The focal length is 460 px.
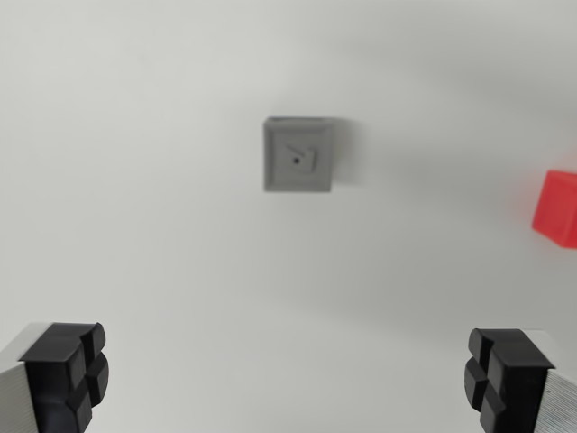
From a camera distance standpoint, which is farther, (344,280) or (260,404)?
(260,404)

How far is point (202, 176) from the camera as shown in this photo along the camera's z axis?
41.4 centimetres

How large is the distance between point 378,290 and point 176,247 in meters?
0.198

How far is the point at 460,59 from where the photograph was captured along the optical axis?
0.384m

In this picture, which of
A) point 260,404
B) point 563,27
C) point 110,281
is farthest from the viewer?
point 260,404

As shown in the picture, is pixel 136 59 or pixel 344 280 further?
pixel 344 280

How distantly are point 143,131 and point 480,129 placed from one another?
0.967 ft

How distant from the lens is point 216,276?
44.0cm

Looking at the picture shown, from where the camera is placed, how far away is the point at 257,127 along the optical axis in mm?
402

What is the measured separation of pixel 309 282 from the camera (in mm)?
441

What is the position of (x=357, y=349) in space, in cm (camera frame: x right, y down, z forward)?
(6.2, 13.2, 46.0)

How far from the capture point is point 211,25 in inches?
14.95

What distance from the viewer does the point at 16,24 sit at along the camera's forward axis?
38.1 centimetres

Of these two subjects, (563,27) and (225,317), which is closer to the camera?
(563,27)

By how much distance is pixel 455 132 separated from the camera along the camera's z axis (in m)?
0.400

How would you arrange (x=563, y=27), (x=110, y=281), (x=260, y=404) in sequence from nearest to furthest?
(x=563, y=27)
(x=110, y=281)
(x=260, y=404)

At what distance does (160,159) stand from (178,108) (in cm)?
4.8

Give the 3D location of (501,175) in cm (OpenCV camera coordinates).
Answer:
(18.4, -3.8, 40.9)

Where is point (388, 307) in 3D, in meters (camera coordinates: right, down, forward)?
(0.090, 0.087, 0.446)

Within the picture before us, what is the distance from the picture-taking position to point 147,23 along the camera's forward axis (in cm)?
38.0

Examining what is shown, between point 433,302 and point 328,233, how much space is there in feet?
0.407

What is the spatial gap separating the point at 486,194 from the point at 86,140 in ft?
1.184

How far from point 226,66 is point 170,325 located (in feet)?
0.832
